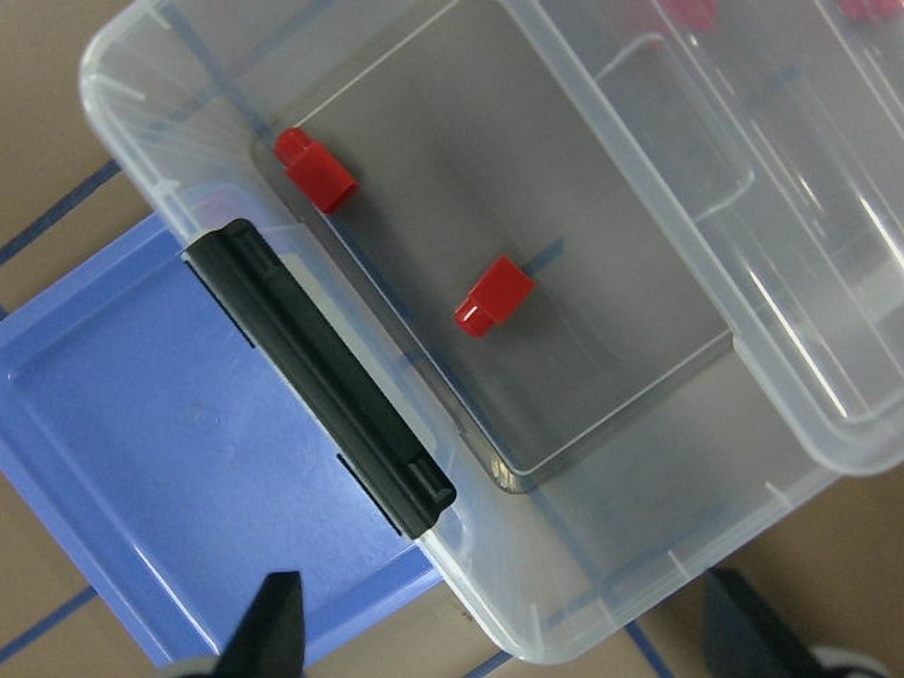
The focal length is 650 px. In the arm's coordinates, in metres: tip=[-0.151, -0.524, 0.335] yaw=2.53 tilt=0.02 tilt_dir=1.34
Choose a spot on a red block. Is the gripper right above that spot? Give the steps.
Red block: at (321, 177)
Going straight down, the gripper lands at: (468, 362)
Error right in the picture ~ -0.099 m
Error up in the picture ~ 0.132 m
Picture right, in the arm's axes = (cos(yaw), sin(yaw)) = (cos(2.53), sin(2.53)) = (-0.819, 0.574)
Picture up, in the arm's axes = (-sin(yaw), cos(yaw)) = (-0.574, -0.819)
Move = error right * picture right + error up * picture up = -0.099 * (-0.819, 0.574) + 0.132 * (-0.574, -0.819) = (0.005, -0.165) m
Goal = tip + move = (-0.151, -0.524) + (0.005, -0.165) = (-0.146, -0.689) m
Distance to move = sqrt(0.005**2 + (-0.165)**2) = 0.165 m
Lined up (within 0.02 m)? 0.165 >= 0.02, so no
